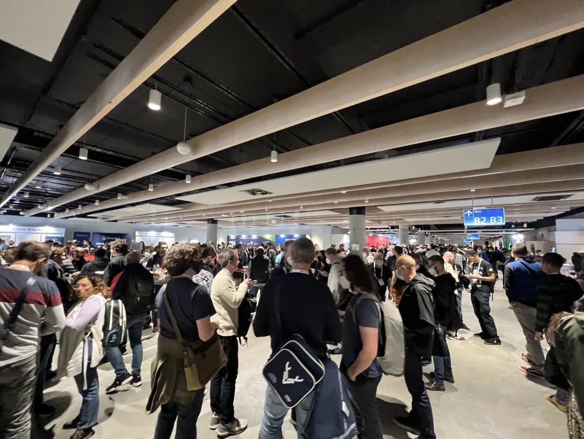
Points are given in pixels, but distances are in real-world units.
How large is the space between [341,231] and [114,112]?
63.8 feet

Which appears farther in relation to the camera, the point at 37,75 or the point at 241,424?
the point at 37,75

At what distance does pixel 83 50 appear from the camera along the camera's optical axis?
2852mm

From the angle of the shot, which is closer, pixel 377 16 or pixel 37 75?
pixel 377 16

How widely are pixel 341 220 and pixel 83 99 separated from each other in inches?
576

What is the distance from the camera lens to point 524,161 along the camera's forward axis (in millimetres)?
4469

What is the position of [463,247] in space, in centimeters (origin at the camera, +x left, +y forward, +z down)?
(-1456, 2138, 239)

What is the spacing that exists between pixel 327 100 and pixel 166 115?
2.92 meters

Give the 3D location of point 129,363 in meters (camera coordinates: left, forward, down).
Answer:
(2.24, 3.46, 1.98)

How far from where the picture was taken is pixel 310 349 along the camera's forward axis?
141 cm

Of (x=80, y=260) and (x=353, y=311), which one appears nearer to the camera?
(x=353, y=311)

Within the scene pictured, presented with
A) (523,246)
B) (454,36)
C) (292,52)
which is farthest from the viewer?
(523,246)

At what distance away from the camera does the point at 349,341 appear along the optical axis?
176 cm

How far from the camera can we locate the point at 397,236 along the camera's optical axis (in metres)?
34.4

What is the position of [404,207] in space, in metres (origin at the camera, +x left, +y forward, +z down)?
(-4.50, 10.05, -0.48)

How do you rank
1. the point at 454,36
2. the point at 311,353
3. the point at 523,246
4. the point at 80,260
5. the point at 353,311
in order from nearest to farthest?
1. the point at 311,353
2. the point at 353,311
3. the point at 454,36
4. the point at 523,246
5. the point at 80,260

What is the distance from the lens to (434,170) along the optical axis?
5039 millimetres

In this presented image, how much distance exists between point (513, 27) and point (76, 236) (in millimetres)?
23163

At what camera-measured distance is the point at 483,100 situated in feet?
10.4

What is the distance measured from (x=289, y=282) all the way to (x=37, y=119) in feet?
18.8

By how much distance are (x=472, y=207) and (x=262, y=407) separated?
35.3 feet

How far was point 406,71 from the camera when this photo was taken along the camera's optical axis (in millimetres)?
2340

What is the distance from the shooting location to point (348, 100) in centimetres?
271
